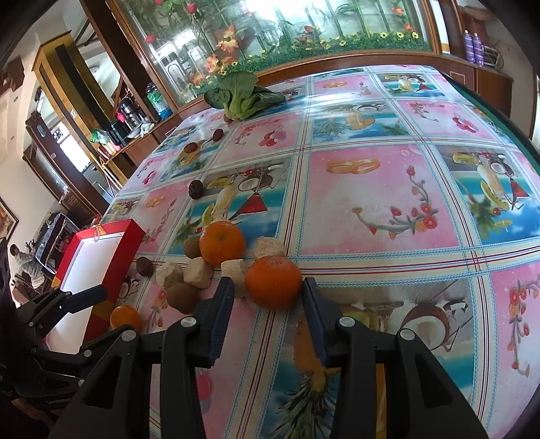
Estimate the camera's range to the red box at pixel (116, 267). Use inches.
Estimated at 7.9 inches.
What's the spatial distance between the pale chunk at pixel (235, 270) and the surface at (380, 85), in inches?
Close to 16.6 inches.
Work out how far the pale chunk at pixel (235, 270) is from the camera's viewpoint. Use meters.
That's 0.137 meters.
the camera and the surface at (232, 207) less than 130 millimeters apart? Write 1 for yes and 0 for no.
0
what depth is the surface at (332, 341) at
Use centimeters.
I'd estimate 6.6 centimeters.
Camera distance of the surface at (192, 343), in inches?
2.6 inches.
